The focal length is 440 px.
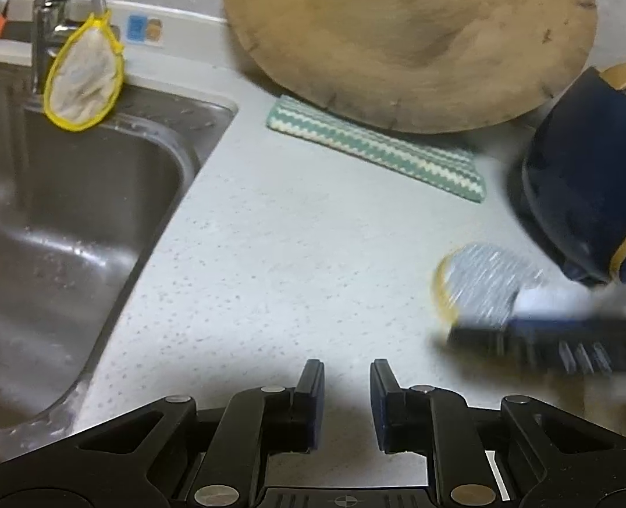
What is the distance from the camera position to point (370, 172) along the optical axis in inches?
16.10

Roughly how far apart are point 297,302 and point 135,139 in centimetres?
25.9

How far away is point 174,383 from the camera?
0.703 feet

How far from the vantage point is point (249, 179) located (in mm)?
352

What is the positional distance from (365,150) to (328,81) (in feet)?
0.29

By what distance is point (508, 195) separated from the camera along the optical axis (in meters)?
0.47

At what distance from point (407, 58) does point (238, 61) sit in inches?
8.15

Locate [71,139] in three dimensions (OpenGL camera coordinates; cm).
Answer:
(-26.6, 12.5, -41.3)

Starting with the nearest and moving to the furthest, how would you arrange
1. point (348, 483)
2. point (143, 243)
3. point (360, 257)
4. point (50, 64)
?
point (348, 483)
point (360, 257)
point (50, 64)
point (143, 243)

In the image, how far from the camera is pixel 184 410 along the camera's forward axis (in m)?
0.09

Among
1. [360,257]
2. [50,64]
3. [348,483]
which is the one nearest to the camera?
[348,483]

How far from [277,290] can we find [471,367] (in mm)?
141

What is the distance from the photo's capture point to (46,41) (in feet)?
1.19

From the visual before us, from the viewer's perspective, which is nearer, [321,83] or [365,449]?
[365,449]

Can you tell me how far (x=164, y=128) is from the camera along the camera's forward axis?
41.2 centimetres

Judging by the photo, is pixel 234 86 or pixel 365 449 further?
pixel 234 86

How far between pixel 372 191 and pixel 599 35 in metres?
0.37

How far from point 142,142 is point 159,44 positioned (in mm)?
167

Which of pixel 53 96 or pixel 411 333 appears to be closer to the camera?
pixel 411 333

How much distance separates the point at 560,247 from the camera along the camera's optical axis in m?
0.38

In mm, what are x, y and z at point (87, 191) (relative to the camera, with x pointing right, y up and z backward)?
(-260, 72, -450)

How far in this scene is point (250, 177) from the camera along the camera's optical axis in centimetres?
35.4

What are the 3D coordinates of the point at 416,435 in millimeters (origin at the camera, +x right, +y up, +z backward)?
(26, -45, -100)
